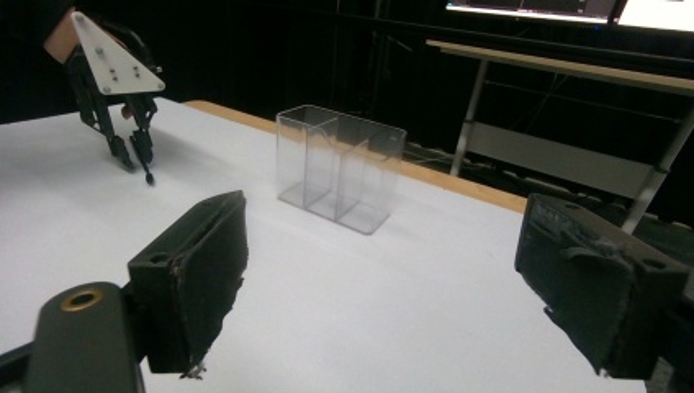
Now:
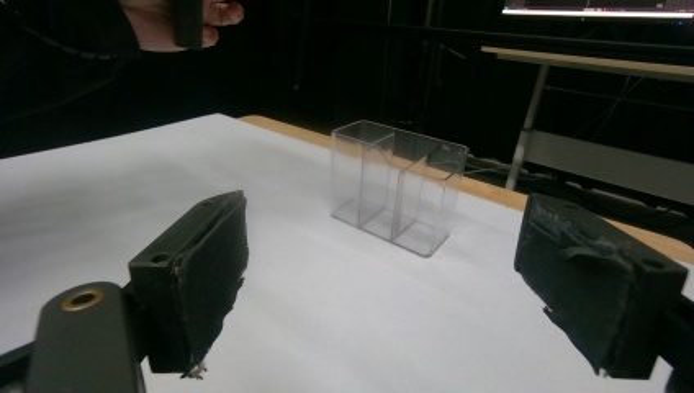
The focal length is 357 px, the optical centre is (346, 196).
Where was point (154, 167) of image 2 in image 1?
[89, 151]
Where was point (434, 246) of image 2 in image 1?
[376, 225]
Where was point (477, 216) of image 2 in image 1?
[416, 198]
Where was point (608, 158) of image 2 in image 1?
[538, 148]
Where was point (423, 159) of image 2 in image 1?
[364, 142]
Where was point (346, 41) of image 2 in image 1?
[295, 28]
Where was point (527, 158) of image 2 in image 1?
[469, 148]
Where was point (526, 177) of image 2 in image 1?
[468, 166]
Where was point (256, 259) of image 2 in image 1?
hidden
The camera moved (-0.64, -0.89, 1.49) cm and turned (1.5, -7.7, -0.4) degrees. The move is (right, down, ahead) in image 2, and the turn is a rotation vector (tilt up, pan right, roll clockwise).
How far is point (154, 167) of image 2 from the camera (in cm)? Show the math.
Same point in image 1: (89, 151)
Lens distortion: small
With the camera's turn undone = (89, 151) rotated by (-1.5, 7.7, 0.4) degrees = (157, 162)
Shift in y = 162 - 167 = -5 px, too small to triangulate
Estimated depth: about 50.6 cm
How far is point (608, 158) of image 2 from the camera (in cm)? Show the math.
Same point in image 1: (538, 148)
Lens distortion: small
With the camera's turn undone = (538, 148) rotated by (-1.5, 7.7, 0.4) degrees = (605, 155)
Shift in x = 605 - 608 = -3 px, too small to triangulate
Estimated depth: about 147.8 cm
